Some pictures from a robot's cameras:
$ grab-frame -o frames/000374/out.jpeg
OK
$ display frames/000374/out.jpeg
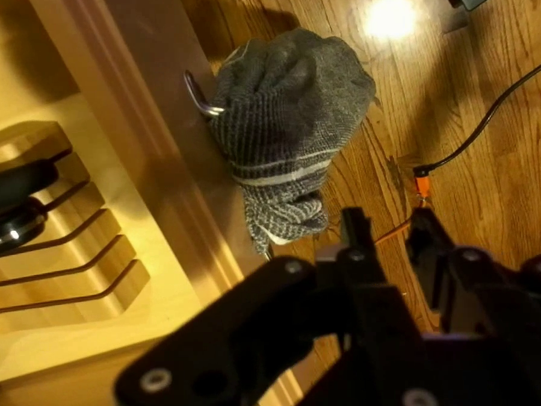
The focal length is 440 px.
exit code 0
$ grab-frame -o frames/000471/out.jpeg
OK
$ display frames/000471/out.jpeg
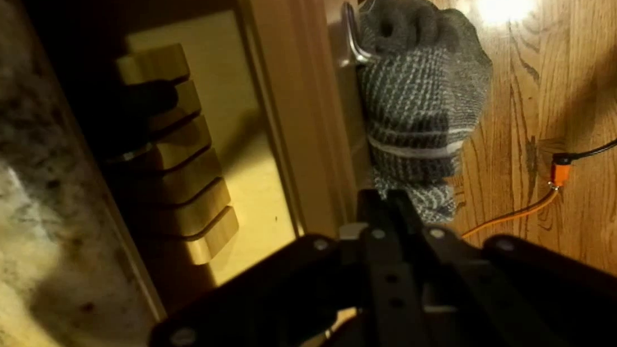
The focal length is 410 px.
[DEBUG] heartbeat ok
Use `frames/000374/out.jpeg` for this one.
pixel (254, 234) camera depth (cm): 25.9
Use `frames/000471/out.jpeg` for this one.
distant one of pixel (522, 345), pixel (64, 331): pixel (64, 331)
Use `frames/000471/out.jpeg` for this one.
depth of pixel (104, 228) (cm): 13.7
